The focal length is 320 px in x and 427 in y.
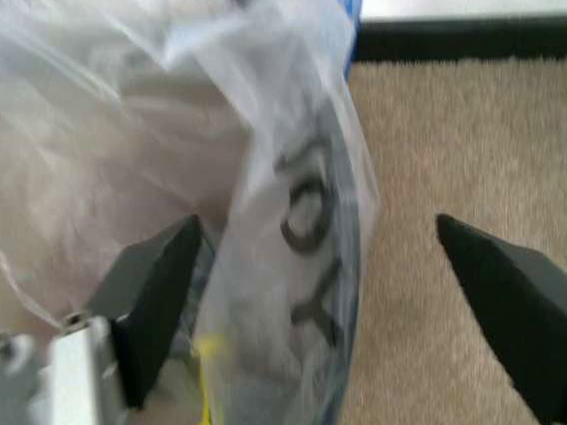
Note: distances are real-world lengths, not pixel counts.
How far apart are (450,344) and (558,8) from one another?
0.295 meters

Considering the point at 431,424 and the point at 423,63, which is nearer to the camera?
the point at 431,424

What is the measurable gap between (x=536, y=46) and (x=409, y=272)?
257mm

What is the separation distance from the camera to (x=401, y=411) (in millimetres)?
315

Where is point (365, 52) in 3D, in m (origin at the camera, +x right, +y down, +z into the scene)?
(0.104, -0.152, 0.412)

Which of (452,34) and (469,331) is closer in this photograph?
(469,331)

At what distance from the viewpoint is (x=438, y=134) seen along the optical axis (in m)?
0.391

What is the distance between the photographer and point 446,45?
394mm

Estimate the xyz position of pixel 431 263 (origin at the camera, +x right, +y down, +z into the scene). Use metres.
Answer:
(0.164, 0.042, 0.353)

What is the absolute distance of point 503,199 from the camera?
36.3 cm

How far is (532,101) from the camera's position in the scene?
38.5 cm

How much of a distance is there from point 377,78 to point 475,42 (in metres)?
0.116

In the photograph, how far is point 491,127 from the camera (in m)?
0.385

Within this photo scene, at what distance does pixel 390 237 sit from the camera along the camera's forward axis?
1.201ft

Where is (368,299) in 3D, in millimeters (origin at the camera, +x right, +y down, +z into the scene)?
(93, 71, 351)

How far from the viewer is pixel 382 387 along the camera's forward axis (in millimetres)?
324

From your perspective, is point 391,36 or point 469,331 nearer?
point 469,331

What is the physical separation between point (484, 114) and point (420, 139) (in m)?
0.082

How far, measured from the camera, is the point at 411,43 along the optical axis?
0.397m

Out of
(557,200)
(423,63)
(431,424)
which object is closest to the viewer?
(431,424)

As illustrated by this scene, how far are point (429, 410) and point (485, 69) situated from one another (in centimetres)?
31.4

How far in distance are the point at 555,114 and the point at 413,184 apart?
18.0 centimetres

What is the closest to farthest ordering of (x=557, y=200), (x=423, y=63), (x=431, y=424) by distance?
(x=431, y=424), (x=557, y=200), (x=423, y=63)
